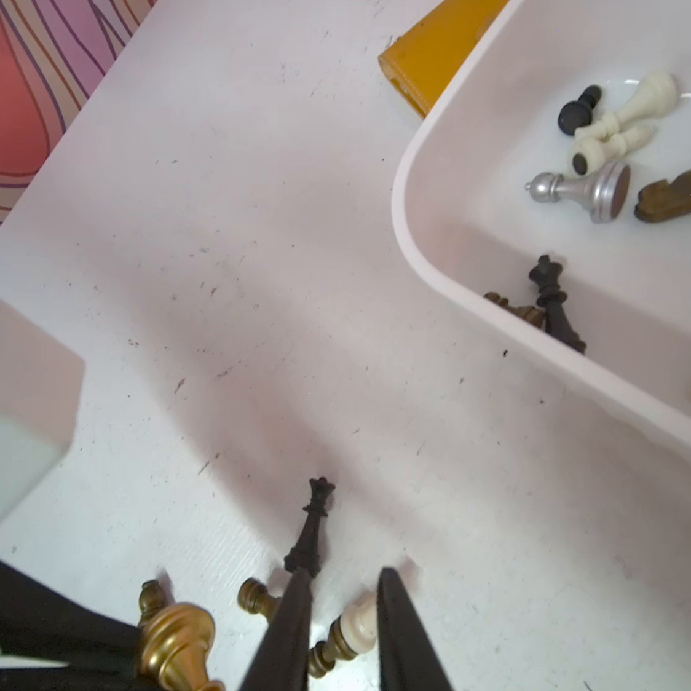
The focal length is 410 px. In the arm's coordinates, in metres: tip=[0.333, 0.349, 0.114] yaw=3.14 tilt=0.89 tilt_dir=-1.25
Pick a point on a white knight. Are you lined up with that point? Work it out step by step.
White knight: pixel (359, 623)
Spot straight below the gripper: (431, 558)
Gap right in the picture ≈ -0.031 m
Gap up in the picture ≈ -0.024 m
Picture right, in the arm's axes = (cos(yaw), sin(yaw)) = (cos(3.14), sin(3.14)) = (-1.000, 0.002)
Picture up, in the arm's axes = (-sin(yaw), cos(yaw)) = (-0.002, -1.000)
Move = gap right · picture right + gap up · picture up = -0.031 · (-1.000, 0.002) + (-0.024) · (-0.002, -1.000) = (0.031, 0.024) m
Target = tip + move = (0.333, 0.349) + (0.031, 0.024) = (0.364, 0.373) m
Length of the move = √(0.031² + 0.024²) = 0.039 m
Lined up (within 0.02 m)? 0.039 ≥ 0.02, so no
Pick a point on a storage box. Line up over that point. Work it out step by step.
Storage box: pixel (405, 198)
Spot straight below the gripper: (431, 558)
Gap right in the picture ≈ 0.010 m (as if seen from straight overhead; perspective puts the point's pixel left of the landing spot)
Gap up in the picture ≈ 0.132 m
Picture right, in the arm's axes = (cos(yaw), sin(yaw)) = (cos(3.14), sin(3.14)) = (-1.000, 0.002)
Picture up, in the arm's axes = (-sin(yaw), cos(yaw)) = (-0.002, -1.000)
Move = gap right · picture right + gap up · picture up = 0.010 · (-1.000, 0.002) + 0.132 · (-0.002, -1.000) = (-0.010, -0.132) m
Target = tip + move = (0.333, 0.349) + (-0.010, -0.132) = (0.323, 0.217) m
Length of the move = √((-0.010)² + (-0.132)²) = 0.132 m
Already lined up (within 0.02 m)? 0.132 ≥ 0.02, so no
